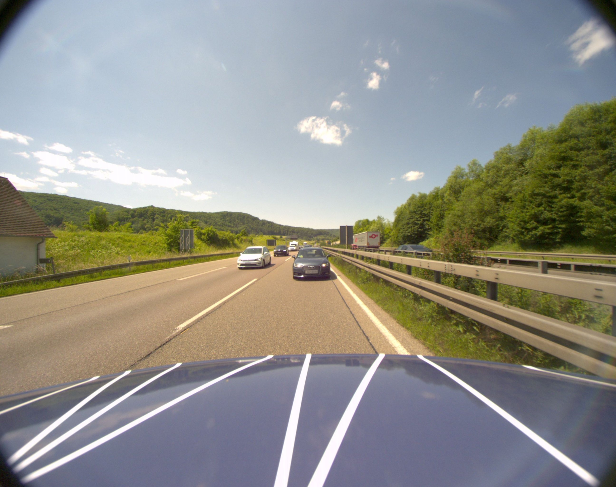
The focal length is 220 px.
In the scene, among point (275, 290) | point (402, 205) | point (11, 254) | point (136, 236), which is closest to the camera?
point (275, 290)

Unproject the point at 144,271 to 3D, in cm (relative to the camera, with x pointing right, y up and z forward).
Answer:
(-1131, -176, 1487)

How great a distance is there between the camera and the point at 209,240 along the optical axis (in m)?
38.9

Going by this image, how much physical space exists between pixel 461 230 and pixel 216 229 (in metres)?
41.0

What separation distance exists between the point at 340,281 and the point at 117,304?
307 inches

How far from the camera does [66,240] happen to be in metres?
23.1

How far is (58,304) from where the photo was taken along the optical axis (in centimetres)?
702

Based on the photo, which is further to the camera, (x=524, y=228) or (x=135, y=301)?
(x=524, y=228)

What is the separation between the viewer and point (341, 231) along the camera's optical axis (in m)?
23.3

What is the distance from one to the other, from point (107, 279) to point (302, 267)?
11370mm

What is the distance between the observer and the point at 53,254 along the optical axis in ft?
67.8

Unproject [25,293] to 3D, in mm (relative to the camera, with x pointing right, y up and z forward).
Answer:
(-11350, -1902, 8644)

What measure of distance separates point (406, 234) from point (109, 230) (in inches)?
2159

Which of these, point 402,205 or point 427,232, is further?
point 402,205

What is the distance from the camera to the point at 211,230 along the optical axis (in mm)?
38783

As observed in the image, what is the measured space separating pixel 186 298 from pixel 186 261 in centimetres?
1512

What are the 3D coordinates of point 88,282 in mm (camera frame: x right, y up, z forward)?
(-11251, -1872, 11012)

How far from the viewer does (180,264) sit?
63.7 ft

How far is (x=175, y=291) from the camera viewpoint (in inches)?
332

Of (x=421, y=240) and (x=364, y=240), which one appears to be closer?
(x=364, y=240)

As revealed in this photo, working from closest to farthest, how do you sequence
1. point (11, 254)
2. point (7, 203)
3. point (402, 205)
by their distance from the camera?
point (11, 254)
point (7, 203)
point (402, 205)

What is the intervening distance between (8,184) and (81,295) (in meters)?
15.4

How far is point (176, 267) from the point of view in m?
18.2
